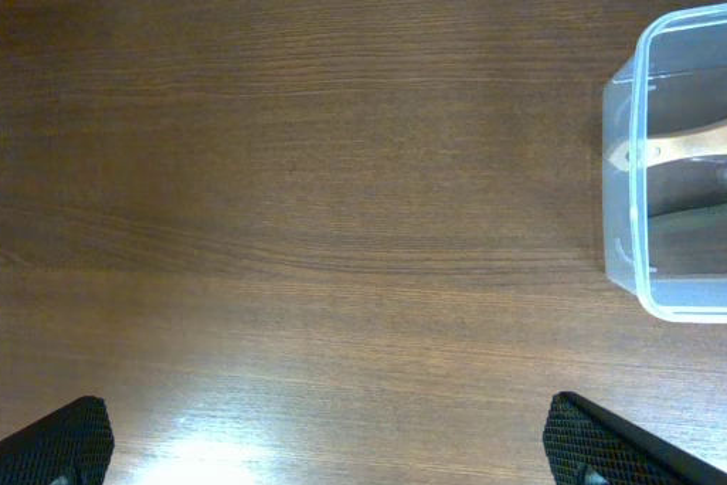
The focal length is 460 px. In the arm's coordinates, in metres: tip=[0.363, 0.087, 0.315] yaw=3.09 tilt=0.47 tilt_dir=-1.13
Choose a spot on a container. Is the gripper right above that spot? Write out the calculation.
Container: pixel (693, 207)
Where the gripper would land: (416, 278)
Offset right in the picture ≈ 0.214 m
Offset up in the picture ≈ 0.063 m
Picture right, in the arm's axes = (cos(yaw), sin(yaw)) = (cos(3.09), sin(3.09)) = (-0.999, 0.052)
Picture up, in the arm's axes = (-sin(yaw), cos(yaw)) = (-0.052, -0.999)
Move = offset right * picture right + offset up * picture up = 0.214 * (-0.999, 0.052) + 0.063 * (-0.052, -0.999) = (-0.217, -0.052) m
New position = tip + move = (0.363, 0.087) + (-0.217, -0.052) = (0.146, 0.035) m
Distance to move = sqrt((-0.217)^2 + (-0.052)^2) = 0.223 m
Lined up (within 0.02 m)? 0.223 >= 0.02, so no
